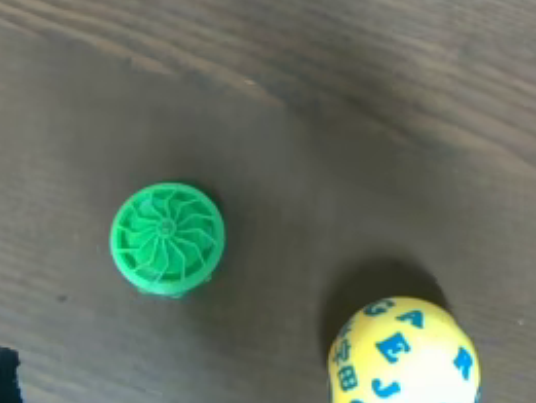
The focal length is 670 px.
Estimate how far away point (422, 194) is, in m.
0.36
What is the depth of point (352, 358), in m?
0.28
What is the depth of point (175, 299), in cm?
32.2
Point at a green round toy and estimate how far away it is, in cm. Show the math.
Pixel: (169, 229)
Opposite edges: (142, 288), (192, 187)
Apparent size = sqrt((192 - 142)^2 + (288 - 187)^2) = 113 px
Actual size: about 5.1 cm
Distance = focal length * actual size / apparent size = 670 * 5.1 / 113 = 30.2 cm
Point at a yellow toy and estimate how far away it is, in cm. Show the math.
Pixel: (405, 373)
Opposite edges: (331, 377), (479, 377)
Apparent size = 479 - 331 = 148 px
Actual size: about 6.1 cm
Distance = focal length * actual size / apparent size = 670 * 6.1 / 148 = 27.6 cm
